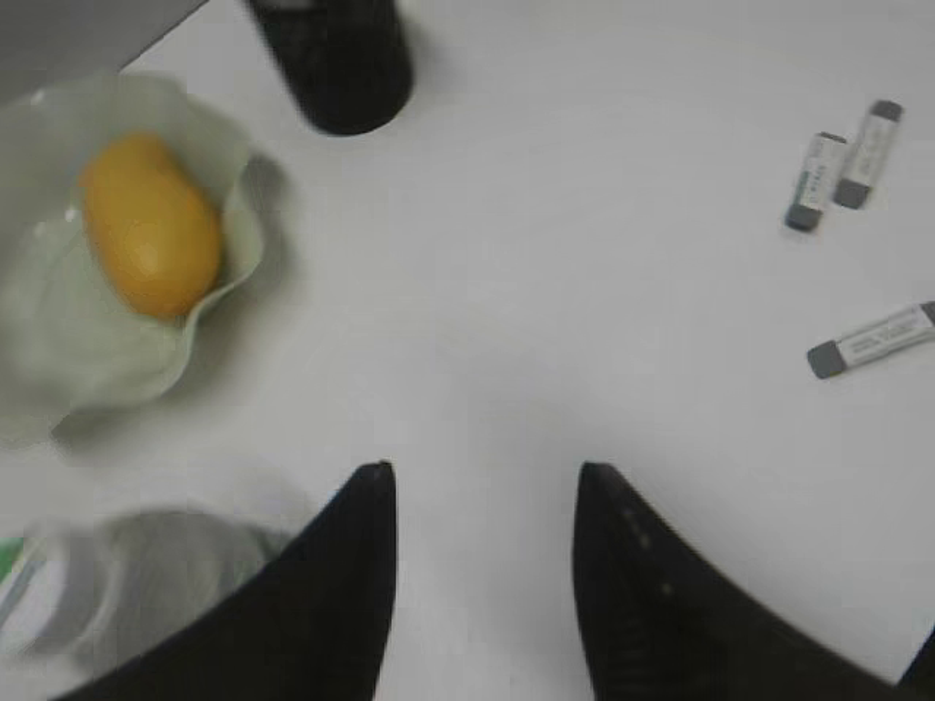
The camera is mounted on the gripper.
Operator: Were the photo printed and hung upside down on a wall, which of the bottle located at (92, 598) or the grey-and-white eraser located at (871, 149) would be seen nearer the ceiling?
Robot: The bottle.
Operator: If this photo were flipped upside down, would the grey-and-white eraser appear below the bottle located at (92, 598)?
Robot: Yes.
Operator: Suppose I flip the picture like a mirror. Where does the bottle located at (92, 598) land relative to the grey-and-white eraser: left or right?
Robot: Right.
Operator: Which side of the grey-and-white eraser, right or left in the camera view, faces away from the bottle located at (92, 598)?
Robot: Right.
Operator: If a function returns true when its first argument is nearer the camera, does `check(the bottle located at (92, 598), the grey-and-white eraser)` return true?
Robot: Yes.
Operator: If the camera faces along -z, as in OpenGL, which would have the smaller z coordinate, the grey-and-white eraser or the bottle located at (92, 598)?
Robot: The grey-and-white eraser.
